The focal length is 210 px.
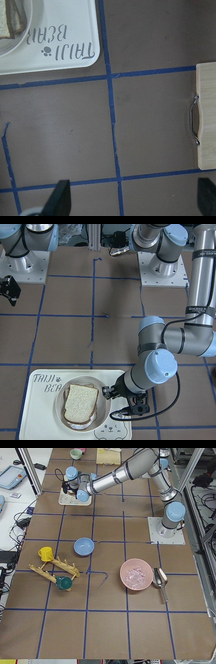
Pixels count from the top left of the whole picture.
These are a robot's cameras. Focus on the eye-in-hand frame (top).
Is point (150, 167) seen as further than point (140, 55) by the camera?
Yes

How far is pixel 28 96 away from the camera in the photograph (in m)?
0.446

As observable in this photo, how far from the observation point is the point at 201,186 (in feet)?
0.446

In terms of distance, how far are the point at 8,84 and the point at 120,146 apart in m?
0.272

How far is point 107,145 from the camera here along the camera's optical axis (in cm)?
46.8

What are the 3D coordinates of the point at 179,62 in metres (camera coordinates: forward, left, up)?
(0.425, -0.149, 0.095)

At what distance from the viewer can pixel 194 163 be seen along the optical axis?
1.550ft

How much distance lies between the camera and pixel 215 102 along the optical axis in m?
0.428

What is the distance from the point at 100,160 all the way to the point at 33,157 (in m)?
0.149

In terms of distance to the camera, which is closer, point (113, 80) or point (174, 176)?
point (113, 80)

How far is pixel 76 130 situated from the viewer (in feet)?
1.513

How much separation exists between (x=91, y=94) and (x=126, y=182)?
0.723 ft

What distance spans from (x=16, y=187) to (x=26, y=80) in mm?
250

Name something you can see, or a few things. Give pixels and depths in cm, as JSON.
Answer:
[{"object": "tray", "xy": [39, 63], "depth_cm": 43.0}]

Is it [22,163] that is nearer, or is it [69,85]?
[69,85]

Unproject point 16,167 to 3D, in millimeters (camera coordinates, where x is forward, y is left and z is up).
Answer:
(479, 205, -133)

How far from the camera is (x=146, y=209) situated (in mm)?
501

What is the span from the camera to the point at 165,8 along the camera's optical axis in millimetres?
404
